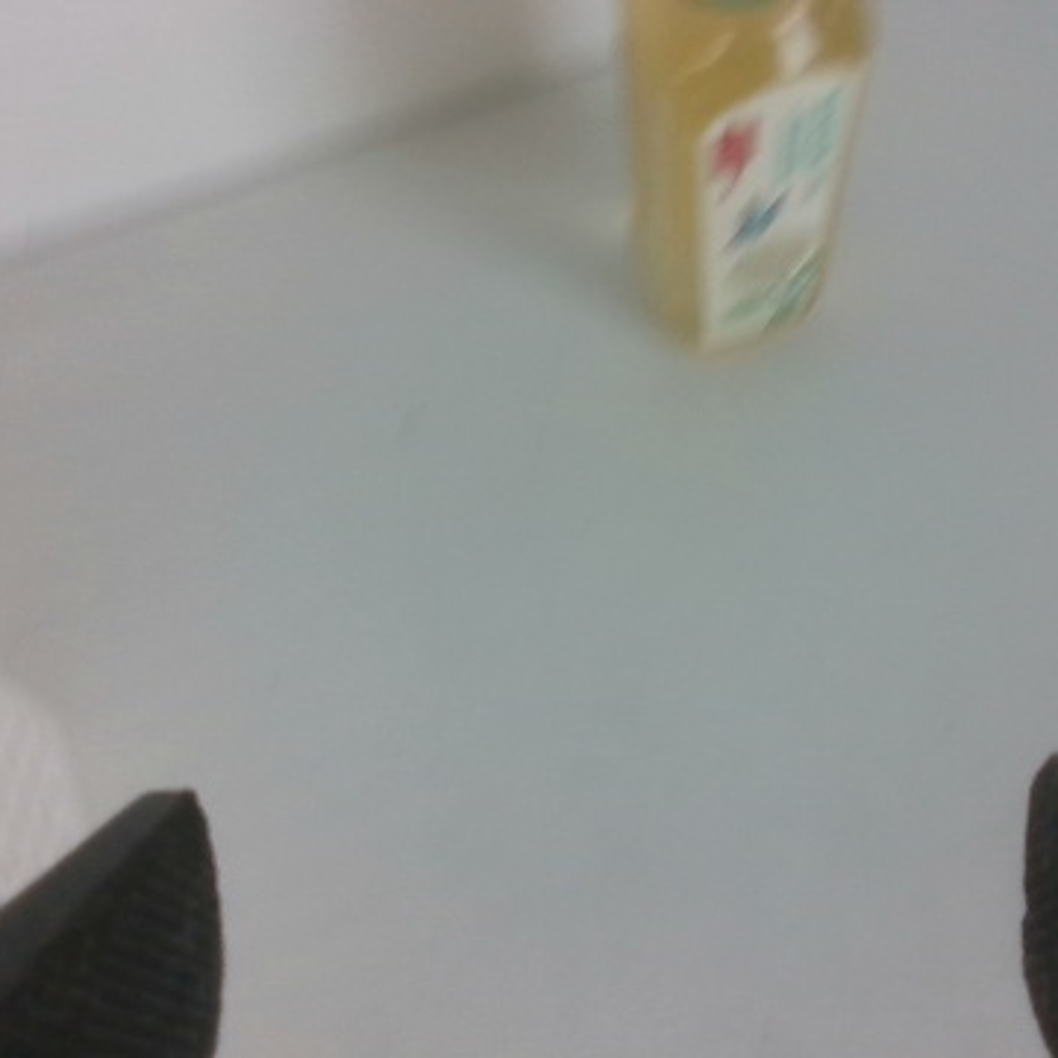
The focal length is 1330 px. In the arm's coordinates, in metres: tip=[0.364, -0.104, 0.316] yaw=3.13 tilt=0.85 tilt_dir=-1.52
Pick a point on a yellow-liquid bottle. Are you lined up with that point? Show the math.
Yellow-liquid bottle: pixel (747, 69)
Going straight down, the gripper lands: below the picture
Gap right in the picture ≈ 0.030 m
Gap up in the picture ≈ 0.240 m
Picture right, in the arm's axes = (cos(yaw), sin(yaw)) = (cos(3.13), sin(3.13)) = (-1.000, 0.012)
Picture up, in the arm's axes = (-sin(yaw), cos(yaw)) = (-0.012, -1.000)
Move = gap right × picture right + gap up × picture up = 0.030 × (-1.000, 0.012) + 0.240 × (-0.012, -1.000) = (-0.033, -0.240) m
Goal = tip + move = (0.364, -0.104) + (-0.033, -0.240) = (0.331, -0.344) m
Distance to move = √((-0.033)² + (-0.240)²) = 0.242 m
Lined up (within 0.02 m)? 0.242 ≥ 0.02, so no
